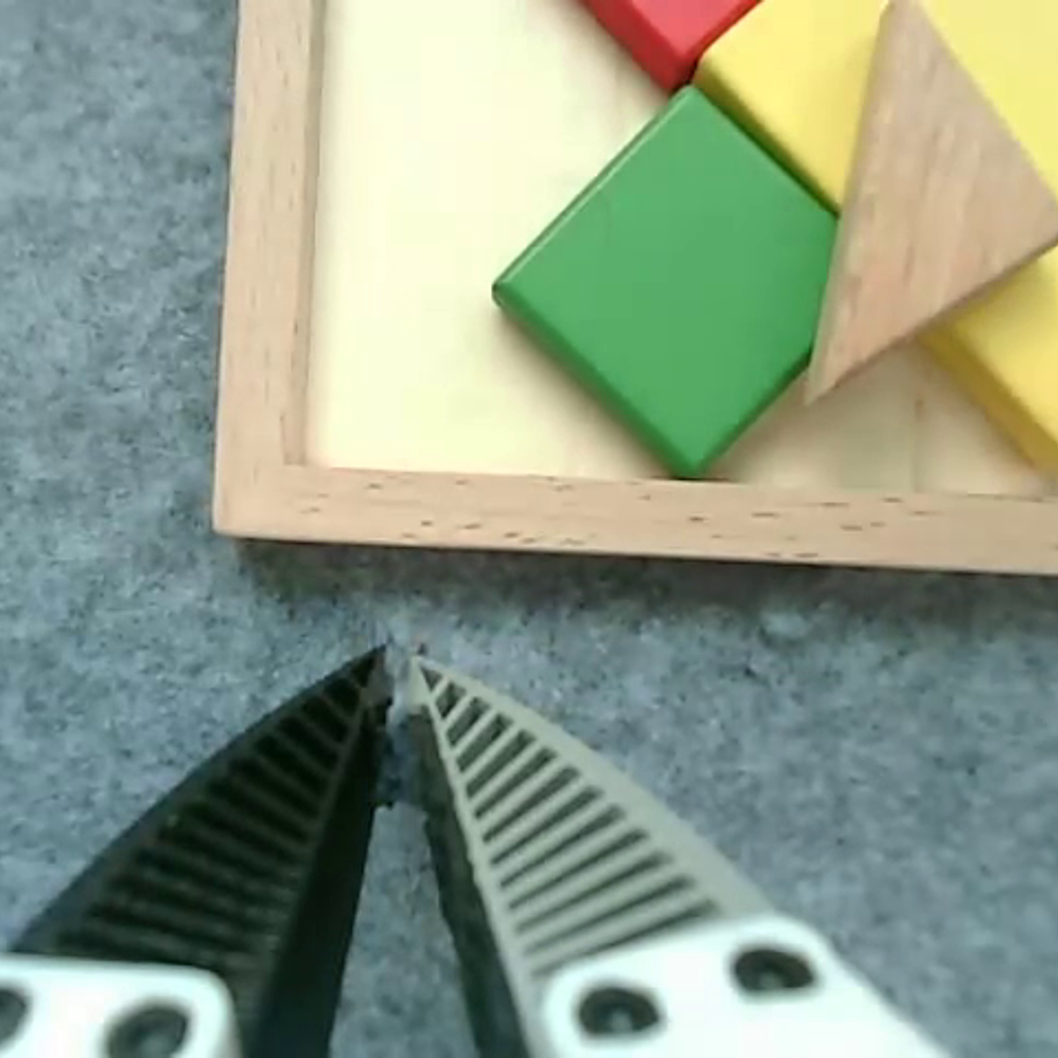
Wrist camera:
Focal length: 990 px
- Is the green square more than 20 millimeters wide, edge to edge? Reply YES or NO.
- YES
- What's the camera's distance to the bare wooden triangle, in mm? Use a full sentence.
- As far as I can tell, the bare wooden triangle is 109 millimeters from the camera.
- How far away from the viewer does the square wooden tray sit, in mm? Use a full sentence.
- The z-distance from the camera to the square wooden tray is 122 millimeters.
